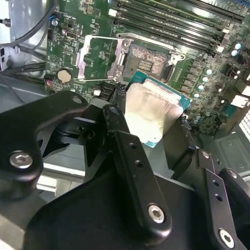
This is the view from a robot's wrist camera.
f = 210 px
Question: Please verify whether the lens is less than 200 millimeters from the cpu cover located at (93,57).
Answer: no

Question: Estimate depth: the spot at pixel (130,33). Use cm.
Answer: about 27.9 centimeters

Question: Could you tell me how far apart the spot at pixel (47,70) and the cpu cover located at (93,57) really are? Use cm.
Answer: about 7.7 centimeters

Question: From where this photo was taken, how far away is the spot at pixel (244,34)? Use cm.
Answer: about 26.9 centimeters

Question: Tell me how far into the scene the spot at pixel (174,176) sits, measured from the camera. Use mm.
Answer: about 123 millimeters

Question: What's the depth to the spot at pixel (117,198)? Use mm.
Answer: about 70 millimeters

